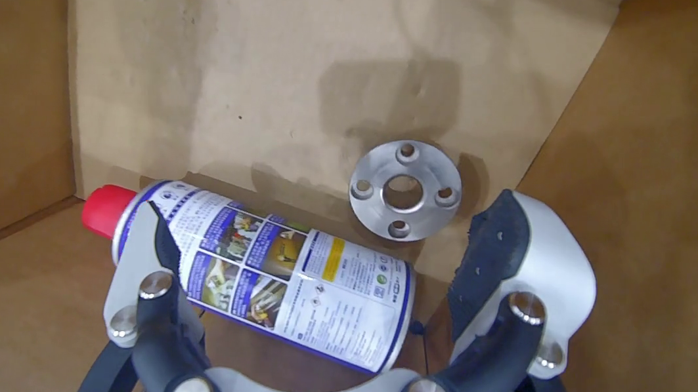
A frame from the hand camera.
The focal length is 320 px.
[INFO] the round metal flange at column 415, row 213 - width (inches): 2
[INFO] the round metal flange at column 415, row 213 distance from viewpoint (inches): 6
